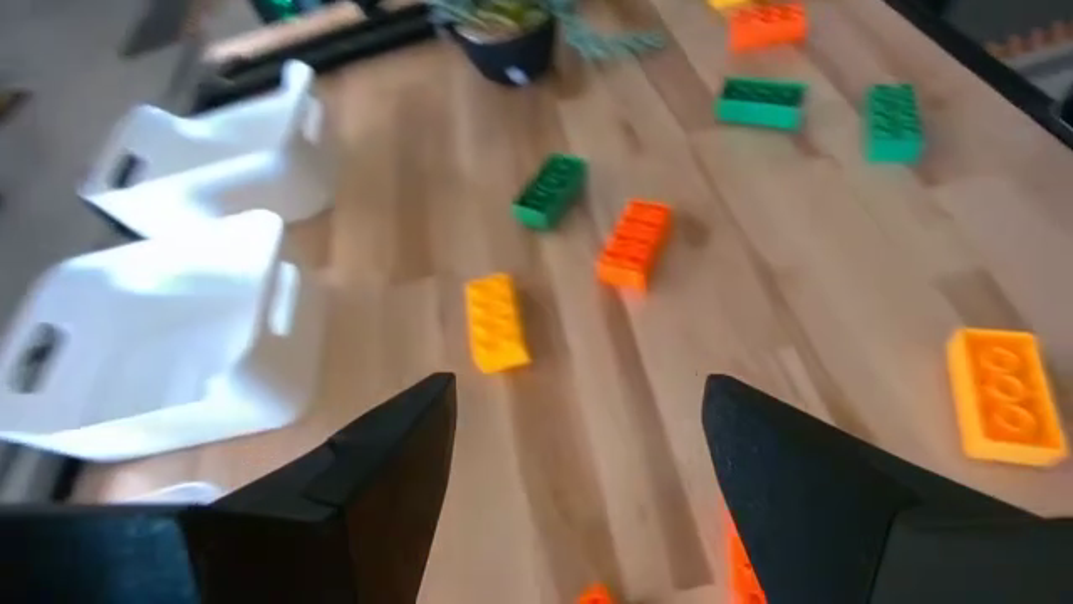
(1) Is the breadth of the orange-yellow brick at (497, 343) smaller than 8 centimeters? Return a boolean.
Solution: true
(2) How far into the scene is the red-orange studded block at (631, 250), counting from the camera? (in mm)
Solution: 362 millimeters
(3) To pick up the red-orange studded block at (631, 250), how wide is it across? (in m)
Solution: 0.033 meters
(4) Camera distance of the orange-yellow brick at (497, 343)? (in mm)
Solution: 344 millimeters
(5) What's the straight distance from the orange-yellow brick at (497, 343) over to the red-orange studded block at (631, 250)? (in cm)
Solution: 10.8 centimeters
